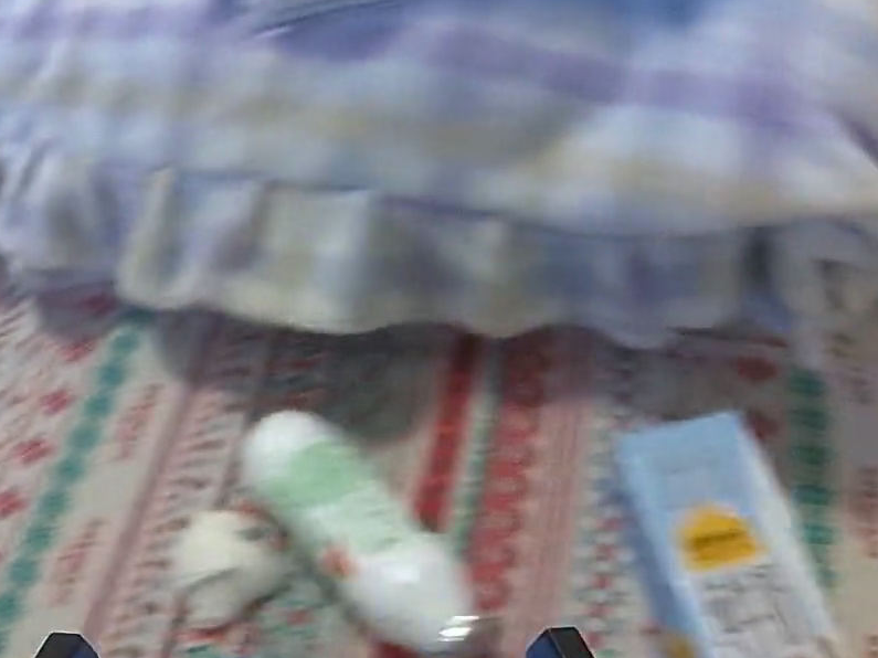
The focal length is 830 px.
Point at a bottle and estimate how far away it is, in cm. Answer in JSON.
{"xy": [397, 574], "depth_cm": 27.0}
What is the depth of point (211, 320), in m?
0.39
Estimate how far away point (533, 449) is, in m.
0.32
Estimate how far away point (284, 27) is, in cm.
29.3
